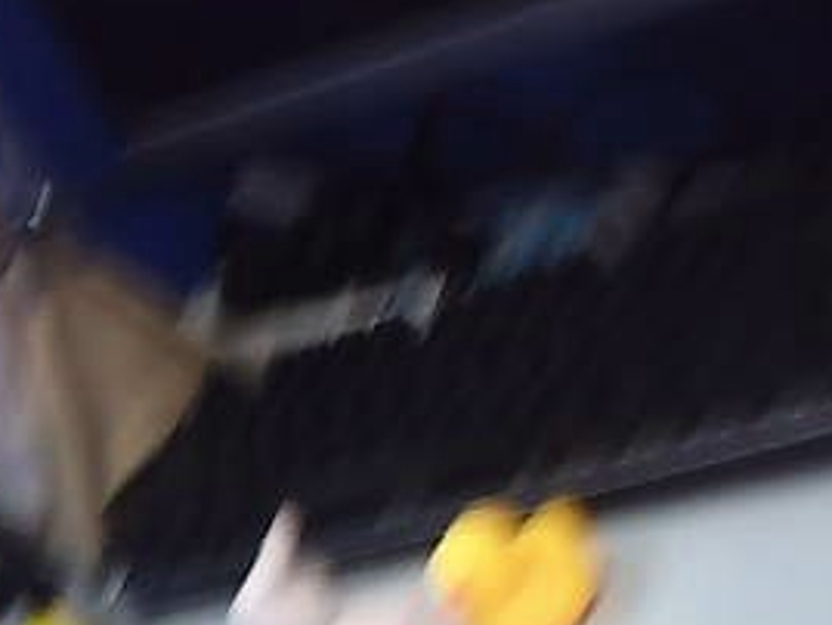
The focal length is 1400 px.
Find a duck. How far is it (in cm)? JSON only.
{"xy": [518, 577], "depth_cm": 41.0}
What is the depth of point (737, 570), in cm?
41.0
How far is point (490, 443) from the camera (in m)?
0.47
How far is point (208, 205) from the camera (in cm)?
74.8
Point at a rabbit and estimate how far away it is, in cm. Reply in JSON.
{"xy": [332, 623], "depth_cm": 42.2}
